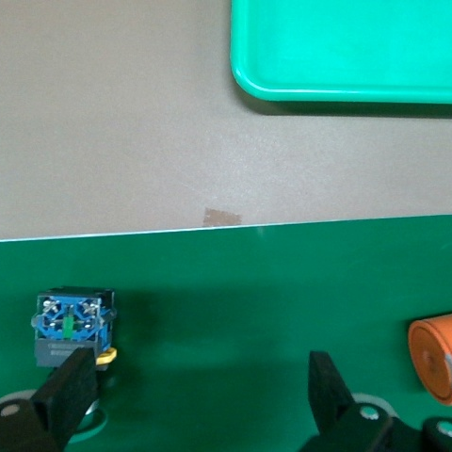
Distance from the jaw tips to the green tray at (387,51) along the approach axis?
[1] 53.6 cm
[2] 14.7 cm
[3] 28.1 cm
[2]
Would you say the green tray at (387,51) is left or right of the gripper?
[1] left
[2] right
[2]
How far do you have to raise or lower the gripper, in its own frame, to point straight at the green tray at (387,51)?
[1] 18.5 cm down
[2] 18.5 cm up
[2]
